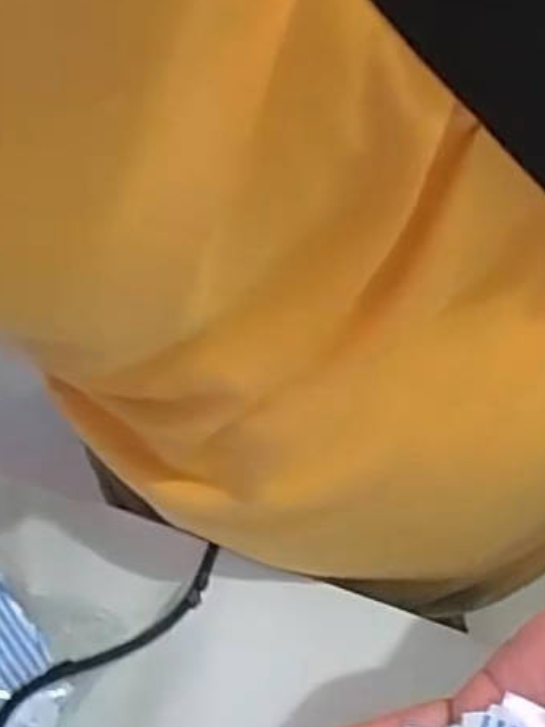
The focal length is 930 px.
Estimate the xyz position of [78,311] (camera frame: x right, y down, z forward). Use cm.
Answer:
(-5.8, -1.4, 29.2)

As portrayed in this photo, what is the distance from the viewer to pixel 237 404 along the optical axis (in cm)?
34.4

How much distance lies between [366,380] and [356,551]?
10.9 centimetres

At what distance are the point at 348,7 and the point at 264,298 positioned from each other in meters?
0.092

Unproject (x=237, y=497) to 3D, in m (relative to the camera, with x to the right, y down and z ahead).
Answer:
(-0.014, 0.056, 0.383)

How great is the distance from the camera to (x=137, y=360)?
0.323 meters

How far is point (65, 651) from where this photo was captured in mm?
455

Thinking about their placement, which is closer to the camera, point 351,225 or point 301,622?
point 351,225

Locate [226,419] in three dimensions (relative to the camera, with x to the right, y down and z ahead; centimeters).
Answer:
(-1.7, 2.2, 35.1)

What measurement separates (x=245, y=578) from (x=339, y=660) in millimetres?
66

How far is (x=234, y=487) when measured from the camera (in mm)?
378

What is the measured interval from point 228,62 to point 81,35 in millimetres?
33

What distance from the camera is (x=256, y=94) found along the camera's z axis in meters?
0.238

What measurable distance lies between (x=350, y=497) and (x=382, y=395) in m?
0.055

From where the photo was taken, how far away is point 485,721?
28.6 centimetres

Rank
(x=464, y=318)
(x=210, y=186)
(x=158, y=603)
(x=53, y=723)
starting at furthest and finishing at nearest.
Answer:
(x=158, y=603) > (x=53, y=723) > (x=464, y=318) > (x=210, y=186)

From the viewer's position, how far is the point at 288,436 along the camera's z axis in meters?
0.353

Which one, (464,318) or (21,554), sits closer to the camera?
(464,318)

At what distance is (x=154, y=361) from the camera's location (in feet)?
1.063

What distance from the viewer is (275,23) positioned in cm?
22.9

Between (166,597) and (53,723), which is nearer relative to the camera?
(53,723)

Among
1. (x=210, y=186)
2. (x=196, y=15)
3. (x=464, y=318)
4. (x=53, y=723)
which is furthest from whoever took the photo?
(x=53, y=723)

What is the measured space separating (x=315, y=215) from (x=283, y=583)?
0.843ft
